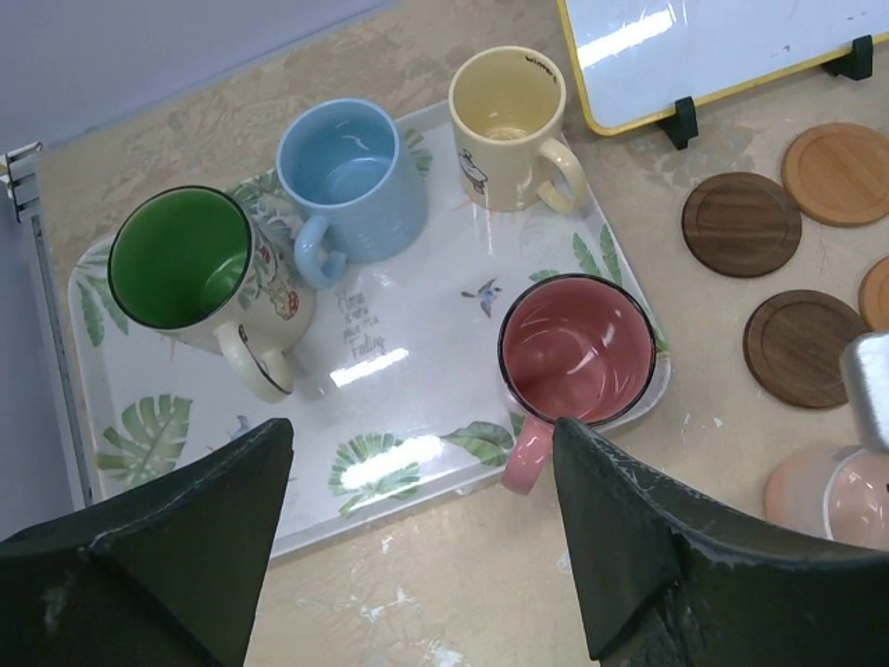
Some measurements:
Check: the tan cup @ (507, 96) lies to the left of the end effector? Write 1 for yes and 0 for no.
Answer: 0
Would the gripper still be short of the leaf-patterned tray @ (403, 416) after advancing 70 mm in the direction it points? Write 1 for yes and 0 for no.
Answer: 1
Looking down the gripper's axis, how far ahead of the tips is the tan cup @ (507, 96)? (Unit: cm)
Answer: approximately 33.1 cm
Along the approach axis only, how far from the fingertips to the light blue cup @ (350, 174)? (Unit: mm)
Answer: approximately 336 mm
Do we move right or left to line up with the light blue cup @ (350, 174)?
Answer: left
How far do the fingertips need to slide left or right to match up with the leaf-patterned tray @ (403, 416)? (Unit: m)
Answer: left by 0.028 m
